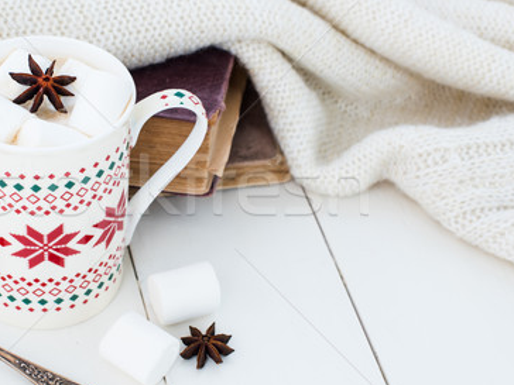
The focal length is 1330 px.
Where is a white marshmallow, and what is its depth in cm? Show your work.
Position in the image: (139, 349)
Opposite edges: (108, 330), (171, 367)
Span in the image = sqrt((171 - 108)**2 + (367 - 330)**2) = 73 px
Physical span ~ 3.1 cm
Depth = focal length * physical span / span in the image = 1330 * 3.1 / 73 = 56.5 cm
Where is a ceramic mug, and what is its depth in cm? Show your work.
Position in the image: (51, 198)
Opposite edges: (20, 325), (91, 45)
Span in the image = sqrt((91 - 20)**2 + (325 - 45)**2) = 289 px
Physical span ~ 12.2 cm
Depth = focal length * physical span / span in the image = 1330 * 12.2 / 289 = 56.1 cm
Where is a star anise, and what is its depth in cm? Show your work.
Position in the image: (43, 86)
Opposite edges: (9, 72), (72, 95)
Span in the image = sqrt((72 - 9)**2 + (95 - 72)**2) = 67 px
Physical span ~ 2.8 cm
Depth = focal length * physical span / span in the image = 1330 * 2.8 / 67 = 55.6 cm
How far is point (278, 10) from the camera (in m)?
0.649
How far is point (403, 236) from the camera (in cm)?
65.3
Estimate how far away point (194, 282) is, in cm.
59.1
